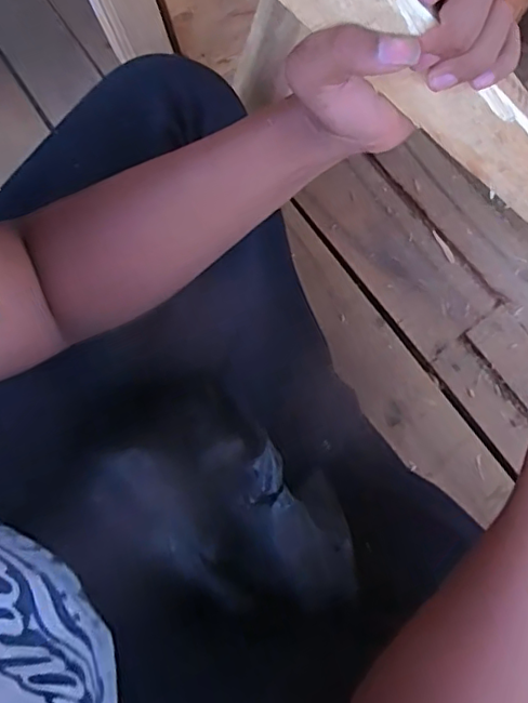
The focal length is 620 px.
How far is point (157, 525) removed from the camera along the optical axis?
0.45 metres

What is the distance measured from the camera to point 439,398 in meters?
0.64

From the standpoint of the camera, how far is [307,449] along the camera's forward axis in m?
0.55

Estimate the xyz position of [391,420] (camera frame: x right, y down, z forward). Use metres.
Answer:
(0.128, 0.056, 0.645)

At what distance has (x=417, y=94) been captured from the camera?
0.29 meters

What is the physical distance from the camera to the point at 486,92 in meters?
0.28

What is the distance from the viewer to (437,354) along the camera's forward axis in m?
0.65

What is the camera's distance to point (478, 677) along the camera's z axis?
1.243 ft

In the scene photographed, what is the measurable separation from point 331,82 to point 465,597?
29.7 centimetres

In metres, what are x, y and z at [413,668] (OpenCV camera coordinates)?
(0.086, 0.162, 0.399)

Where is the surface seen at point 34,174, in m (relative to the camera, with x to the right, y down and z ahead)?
(-0.191, -0.153, 0.514)

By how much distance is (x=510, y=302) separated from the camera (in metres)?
0.65

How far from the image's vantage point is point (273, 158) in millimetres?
344
